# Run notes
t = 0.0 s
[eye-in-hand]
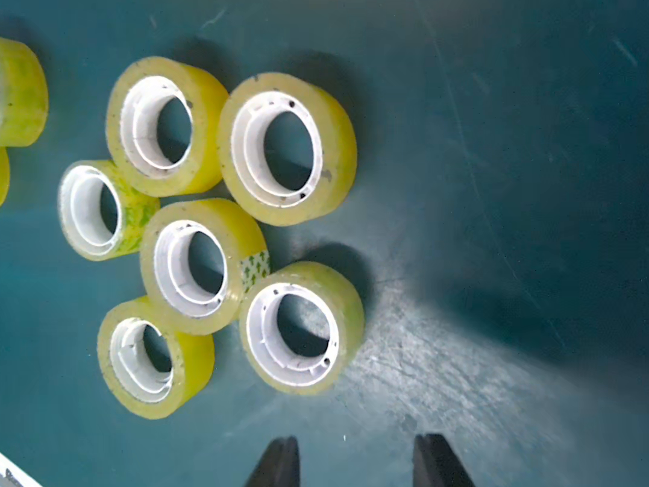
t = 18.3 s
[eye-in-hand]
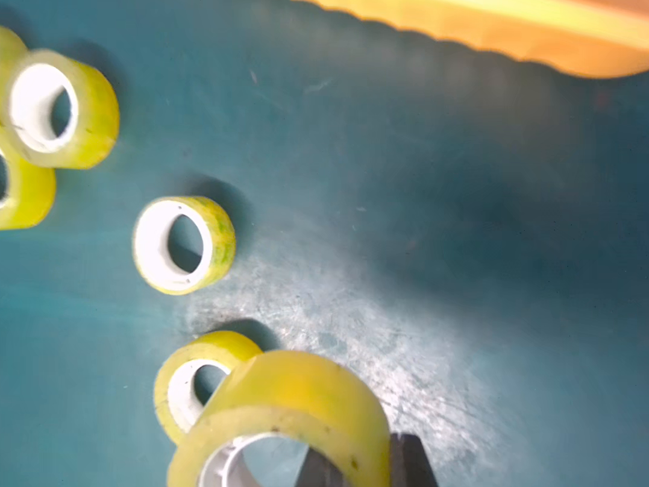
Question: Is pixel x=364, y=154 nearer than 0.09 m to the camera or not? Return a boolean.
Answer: False

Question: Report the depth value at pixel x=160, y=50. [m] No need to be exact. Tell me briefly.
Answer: The picture puts pixel x=160, y=50 at a depth of 0.19 m.

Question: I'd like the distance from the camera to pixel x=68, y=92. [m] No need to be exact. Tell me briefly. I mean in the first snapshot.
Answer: The range from the camera to pixel x=68, y=92 is 0.20 m.

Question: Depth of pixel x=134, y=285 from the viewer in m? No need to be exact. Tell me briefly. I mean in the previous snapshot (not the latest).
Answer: The picture puts pixel x=134, y=285 at a depth of 0.20 m.

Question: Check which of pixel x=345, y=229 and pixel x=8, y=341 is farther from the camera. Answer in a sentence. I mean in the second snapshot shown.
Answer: Measured from the camera, the farther of pixel x=345, y=229 and pixel x=8, y=341 is pixel x=8, y=341.

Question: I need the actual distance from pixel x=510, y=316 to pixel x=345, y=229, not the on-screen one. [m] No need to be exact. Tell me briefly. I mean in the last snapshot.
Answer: As the crow flies, pixel x=510, y=316 to pixel x=345, y=229 is 0.08 m.

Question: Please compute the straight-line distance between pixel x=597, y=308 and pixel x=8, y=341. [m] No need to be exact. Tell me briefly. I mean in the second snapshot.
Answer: From pixel x=597, y=308 to pixel x=8, y=341 it is 0.28 m.

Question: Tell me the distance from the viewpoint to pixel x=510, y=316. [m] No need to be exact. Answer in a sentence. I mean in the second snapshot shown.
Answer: Relative to the camera, pixel x=510, y=316 sits at a depth of 0.16 m.

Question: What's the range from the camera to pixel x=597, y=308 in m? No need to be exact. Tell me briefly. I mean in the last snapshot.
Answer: The distance between the lens and pixel x=597, y=308 is 0.15 m.

